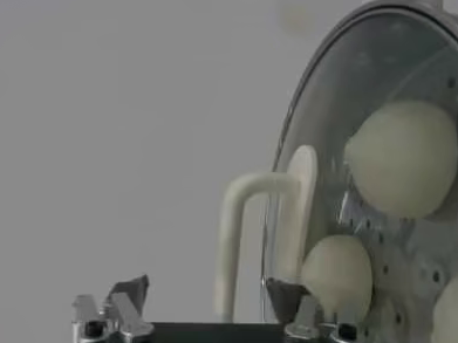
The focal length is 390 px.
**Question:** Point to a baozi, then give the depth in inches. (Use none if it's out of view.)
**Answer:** 402,157, 9.3 inches

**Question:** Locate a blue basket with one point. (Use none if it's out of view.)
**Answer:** none

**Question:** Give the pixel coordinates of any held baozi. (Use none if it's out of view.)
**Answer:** none

